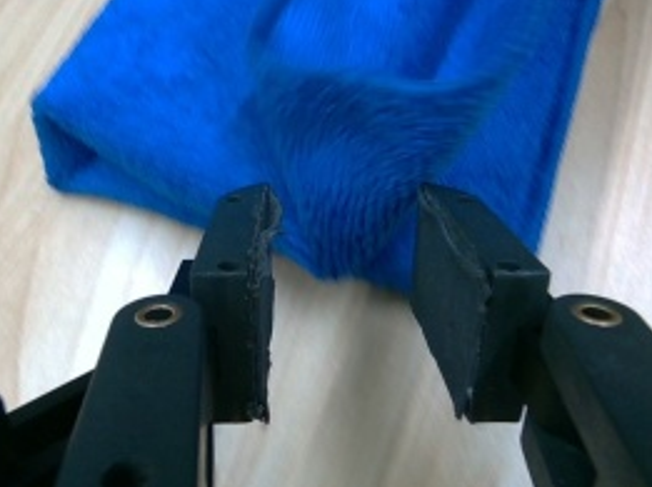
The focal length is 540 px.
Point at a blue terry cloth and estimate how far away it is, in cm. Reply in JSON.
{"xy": [276, 33], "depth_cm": 17.1}
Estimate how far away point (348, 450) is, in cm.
12.4
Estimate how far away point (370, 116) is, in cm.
12.9
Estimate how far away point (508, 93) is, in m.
0.15
